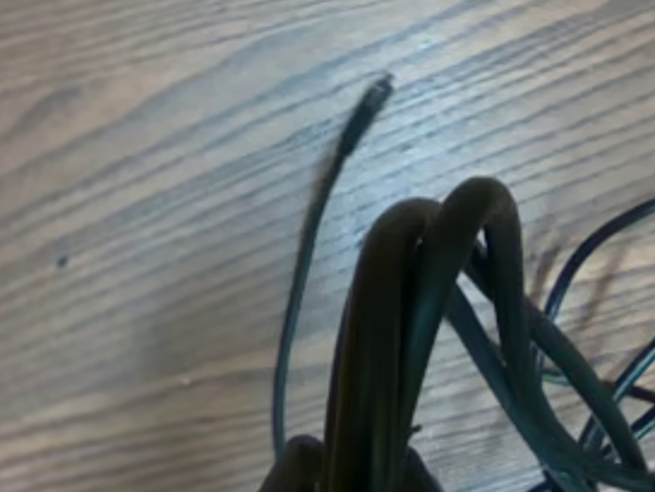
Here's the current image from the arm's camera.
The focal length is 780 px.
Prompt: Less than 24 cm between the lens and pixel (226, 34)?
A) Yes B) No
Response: B

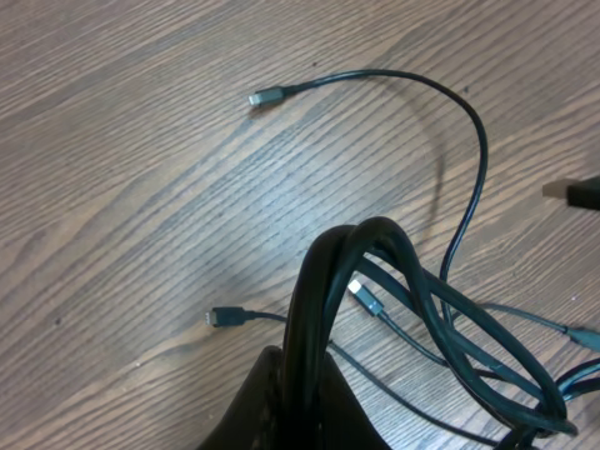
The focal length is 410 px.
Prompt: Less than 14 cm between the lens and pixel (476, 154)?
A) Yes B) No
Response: B

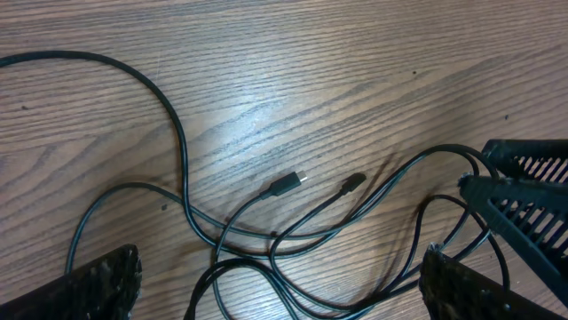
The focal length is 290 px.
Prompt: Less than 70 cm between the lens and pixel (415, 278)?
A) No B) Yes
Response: B

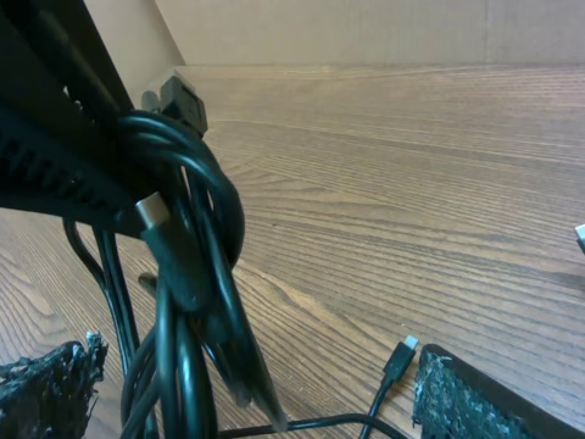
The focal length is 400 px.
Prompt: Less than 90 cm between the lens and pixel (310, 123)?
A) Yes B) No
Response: A

